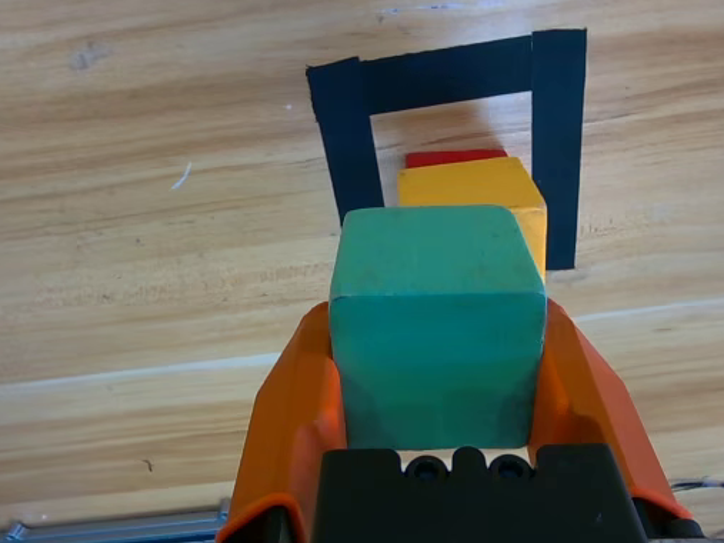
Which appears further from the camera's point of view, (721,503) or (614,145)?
(721,503)

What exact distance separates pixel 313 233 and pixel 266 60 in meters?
0.072

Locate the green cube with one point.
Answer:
(437, 317)

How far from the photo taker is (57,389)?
29.7 centimetres

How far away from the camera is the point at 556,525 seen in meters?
0.067

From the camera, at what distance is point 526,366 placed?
0.369 ft

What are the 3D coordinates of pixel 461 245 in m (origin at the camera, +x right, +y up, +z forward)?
(0.021, 0.006, 0.119)

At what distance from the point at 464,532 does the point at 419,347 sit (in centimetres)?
4.8

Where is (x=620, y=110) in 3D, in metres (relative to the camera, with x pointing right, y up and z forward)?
(0.100, 0.062, 0.213)

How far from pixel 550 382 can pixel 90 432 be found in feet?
0.935

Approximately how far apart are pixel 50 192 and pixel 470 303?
20.2 cm

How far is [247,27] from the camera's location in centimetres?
20.3

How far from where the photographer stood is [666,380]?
0.285 m

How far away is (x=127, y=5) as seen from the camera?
7.90 inches

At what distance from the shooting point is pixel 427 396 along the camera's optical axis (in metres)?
0.117

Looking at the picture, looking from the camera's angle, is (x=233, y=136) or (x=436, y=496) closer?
(x=436, y=496)

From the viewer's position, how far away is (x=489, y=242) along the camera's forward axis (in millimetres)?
119

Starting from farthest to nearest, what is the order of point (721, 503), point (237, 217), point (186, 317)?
point (721, 503) > point (186, 317) > point (237, 217)
